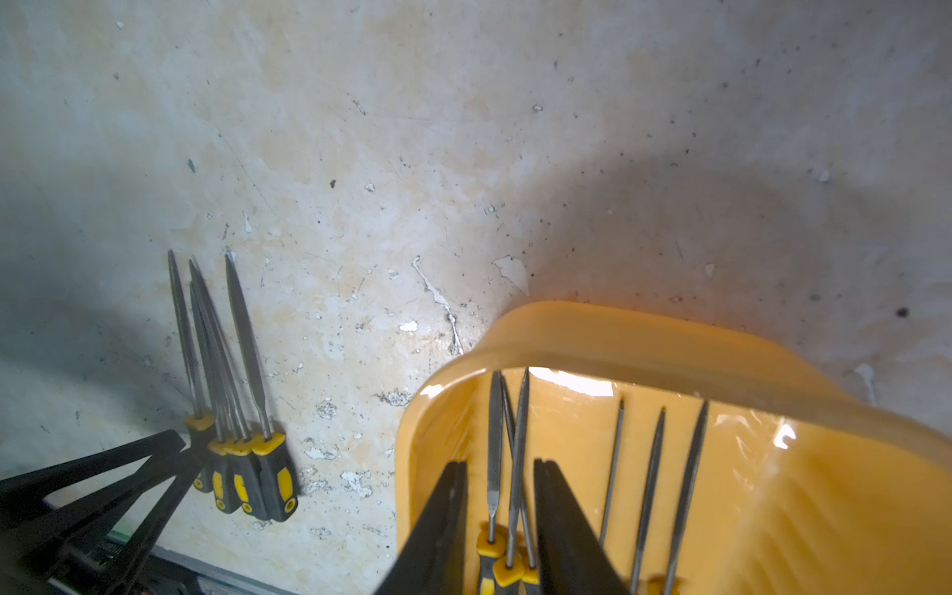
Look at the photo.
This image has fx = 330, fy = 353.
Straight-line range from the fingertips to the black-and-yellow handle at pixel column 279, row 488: 21 cm.
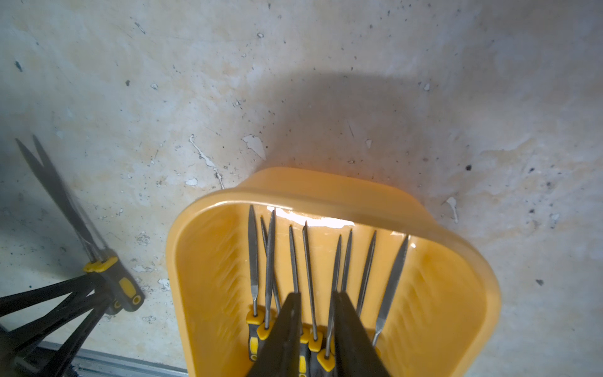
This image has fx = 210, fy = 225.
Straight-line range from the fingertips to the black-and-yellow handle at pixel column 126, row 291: 23 cm.
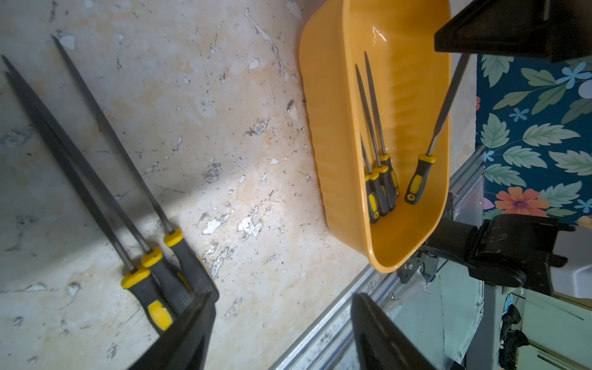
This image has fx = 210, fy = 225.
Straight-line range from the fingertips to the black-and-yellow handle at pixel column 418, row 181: 23 cm.
